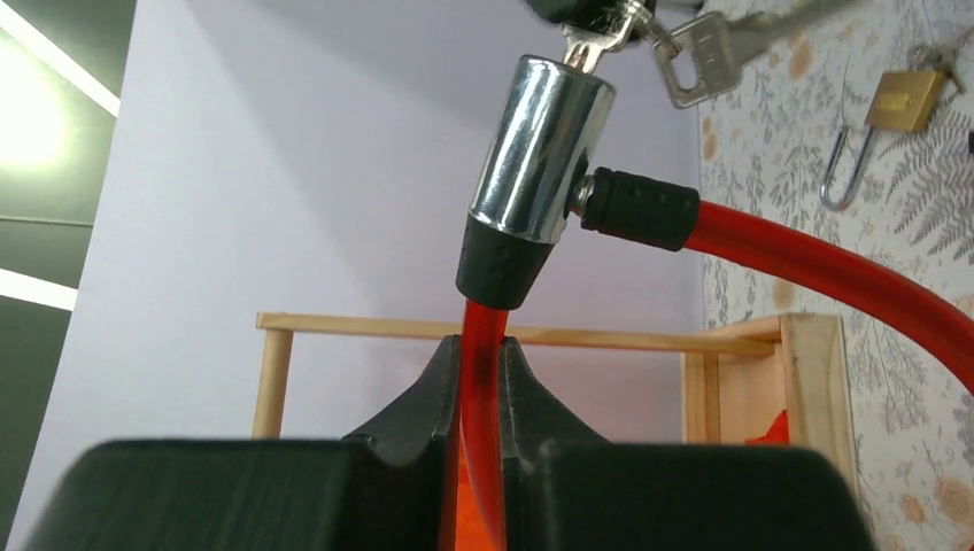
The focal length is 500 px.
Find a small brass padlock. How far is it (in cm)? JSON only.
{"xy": [907, 92], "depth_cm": 40.0}
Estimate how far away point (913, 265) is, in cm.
39.7
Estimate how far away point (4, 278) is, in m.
0.844
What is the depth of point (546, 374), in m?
0.715
